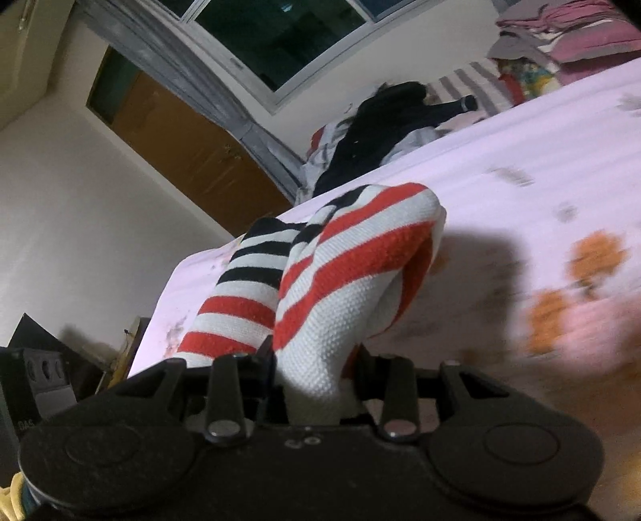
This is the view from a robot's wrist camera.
### Which has the lower depth value, the wooden door at <180, 152> or the garment at <353, 256>? Reply in plain English.
I'd say the garment.

### Now determine: the sheet at <521, 168> or pixel <272, 85>, which is farther from the camera? Reply in plain English.
Farther: pixel <272, 85>

### depth of pixel <220, 170>
Reply in plain English.
Roughly 2.20 m from the viewpoint.

### Guess how far pixel <266, 142> is from the lens. Reply in plain English.
About 1.85 m from the camera.

### distance from camera to pixel <146, 183>? Reply in plain English.
That's 2.33 m.

### Where along the depth axis is pixel <81, 169>, counting from the camera? Reply in plain English.
1.86 m from the camera.

